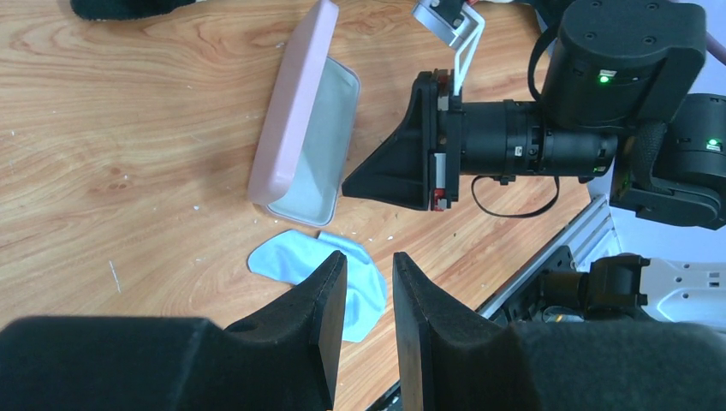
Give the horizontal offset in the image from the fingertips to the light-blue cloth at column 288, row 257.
left: 7.1 centimeters
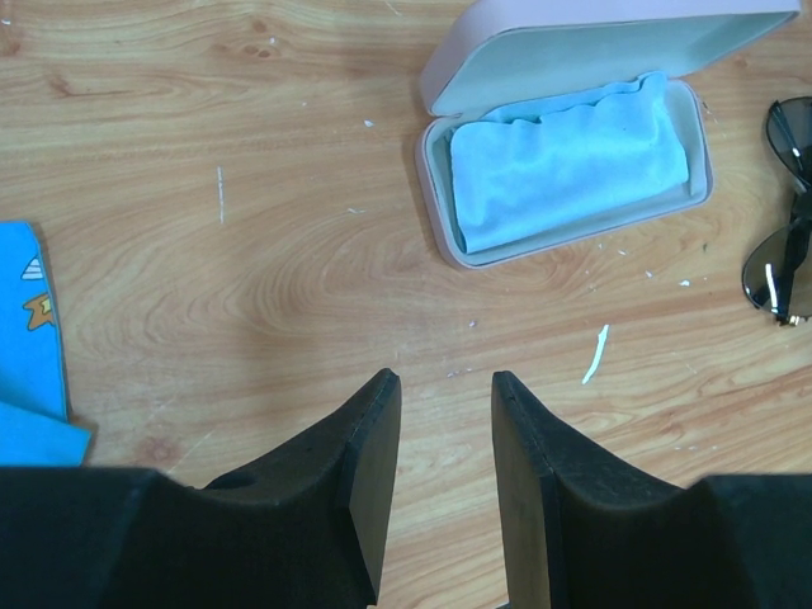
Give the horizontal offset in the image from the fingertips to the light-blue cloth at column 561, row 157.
right: 5.3 centimeters
